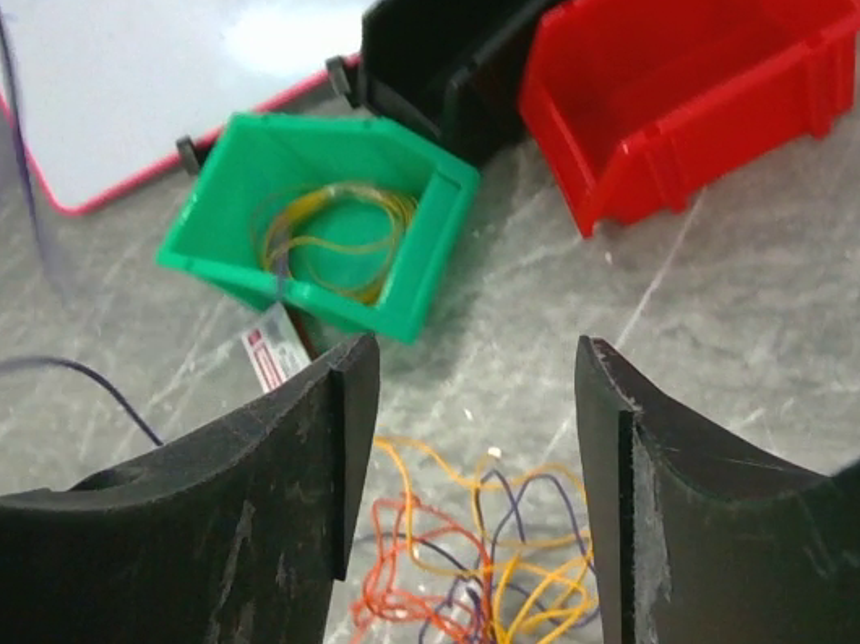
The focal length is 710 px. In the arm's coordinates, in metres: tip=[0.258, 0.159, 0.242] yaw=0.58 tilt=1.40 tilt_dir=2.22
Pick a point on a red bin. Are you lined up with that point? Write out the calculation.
Red bin: pixel (693, 59)
Going straight down, the gripper lands at: (678, 532)
Gap right in the picture: about 0.048 m
Gap up in the picture: about 0.290 m
Picture right, in the arm's axes = (cos(yaw), sin(yaw)) = (cos(0.58), sin(0.58)) = (0.836, 0.548)
Picture up, in the arm's axes = (-sin(yaw), cos(yaw)) = (-0.548, 0.836)
Move = gap right * picture right + gap up * picture up = 0.048 * (0.836, 0.548) + 0.290 * (-0.548, 0.836) = (-0.119, 0.269) m
Goal = tip + move = (0.258, 0.159) + (-0.119, 0.269) = (0.139, 0.428) m
Length of the move = sqrt((-0.119)^2 + 0.269^2) = 0.294 m
Lined up (within 0.02 m)? 0.294 >= 0.02, so no
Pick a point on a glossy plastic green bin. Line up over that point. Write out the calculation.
Glossy plastic green bin: pixel (281, 156)
Going straight down, the gripper lands at: (678, 532)
Gap right in the picture: about -0.241 m
Gap up in the picture: about 0.263 m
Picture right, in the arm's axes = (cos(yaw), sin(yaw)) = (cos(0.58), sin(0.58)) = (0.836, 0.548)
Picture up, in the arm's axes = (-sin(yaw), cos(yaw)) = (-0.548, 0.836)
Move = gap right * picture right + gap up * picture up = -0.241 * (0.836, 0.548) + 0.263 * (-0.548, 0.836) = (-0.346, 0.088) m
Goal = tip + move = (0.258, 0.159) + (-0.346, 0.088) = (-0.088, 0.247) m
Length of the move = sqrt((-0.346)^2 + 0.088^2) = 0.357 m
Lined up already (within 0.02 m)? 0.357 >= 0.02, so no
